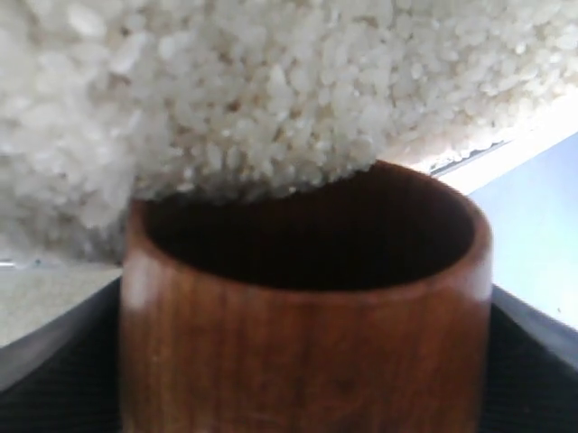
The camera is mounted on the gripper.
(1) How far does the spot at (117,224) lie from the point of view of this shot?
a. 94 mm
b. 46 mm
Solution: a.
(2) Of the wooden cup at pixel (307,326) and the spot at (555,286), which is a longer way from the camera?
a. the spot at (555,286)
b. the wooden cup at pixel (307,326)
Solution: a.
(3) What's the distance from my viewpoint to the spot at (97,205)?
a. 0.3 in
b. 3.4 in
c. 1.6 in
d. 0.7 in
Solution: b.
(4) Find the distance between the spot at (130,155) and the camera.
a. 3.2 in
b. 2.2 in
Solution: a.
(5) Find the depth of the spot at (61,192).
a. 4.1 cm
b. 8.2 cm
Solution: b.
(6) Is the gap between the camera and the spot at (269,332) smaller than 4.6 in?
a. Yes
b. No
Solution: a.
